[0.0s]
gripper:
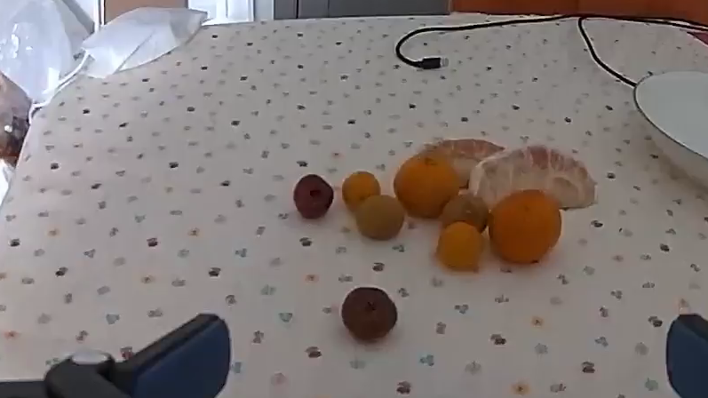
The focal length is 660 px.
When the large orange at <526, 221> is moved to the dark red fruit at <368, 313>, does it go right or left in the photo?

Left.

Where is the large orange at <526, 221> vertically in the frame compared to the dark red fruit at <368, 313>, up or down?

Up.

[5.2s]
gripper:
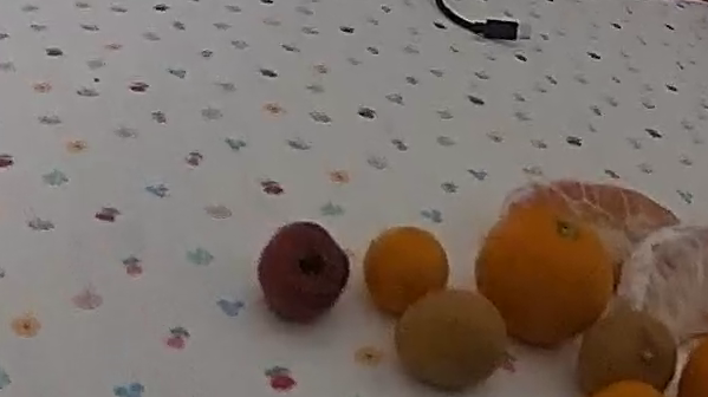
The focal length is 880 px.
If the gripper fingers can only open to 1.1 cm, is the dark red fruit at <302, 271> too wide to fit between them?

Yes.

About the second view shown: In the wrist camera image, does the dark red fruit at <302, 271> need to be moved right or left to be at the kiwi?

Right.

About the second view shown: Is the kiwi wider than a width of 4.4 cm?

No.

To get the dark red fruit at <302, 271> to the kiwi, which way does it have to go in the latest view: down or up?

Down.

